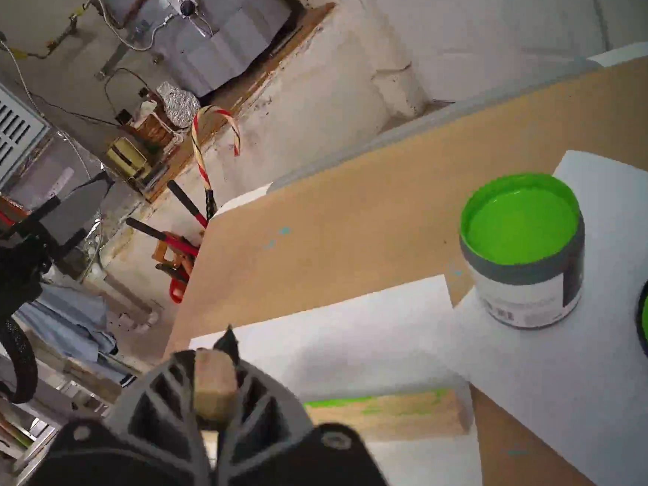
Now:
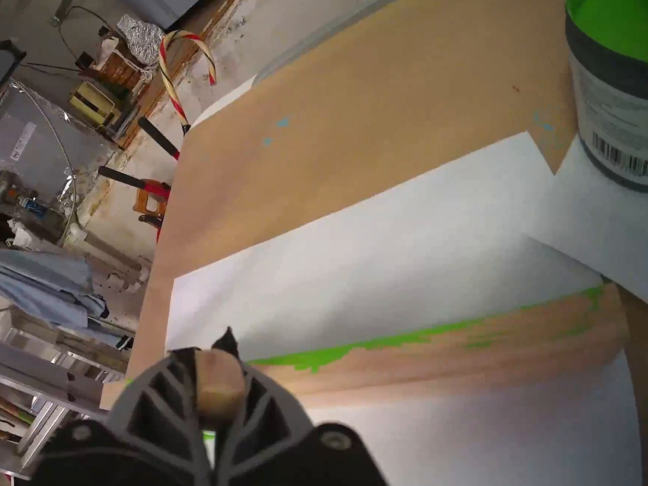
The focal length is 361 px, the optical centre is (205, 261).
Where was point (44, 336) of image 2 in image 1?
[52, 363]
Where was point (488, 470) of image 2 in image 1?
out of view
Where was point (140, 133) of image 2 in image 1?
[166, 190]
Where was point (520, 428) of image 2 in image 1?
[401, 467]
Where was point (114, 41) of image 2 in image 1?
[153, 104]
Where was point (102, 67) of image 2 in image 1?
[139, 126]
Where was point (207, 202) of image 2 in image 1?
[222, 281]
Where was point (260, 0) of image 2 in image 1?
[287, 83]
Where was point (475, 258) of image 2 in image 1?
[391, 357]
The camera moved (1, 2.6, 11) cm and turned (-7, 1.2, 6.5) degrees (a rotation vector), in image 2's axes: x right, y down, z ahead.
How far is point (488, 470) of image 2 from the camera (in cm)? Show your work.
Match in image 1: out of view, so can't triangulate
Depth ≈ 12.2 cm
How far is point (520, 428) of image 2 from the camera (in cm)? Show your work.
Match in image 1: (401, 467)
Lens distortion: too large to triangulate
Depth ≈ 12.0 cm
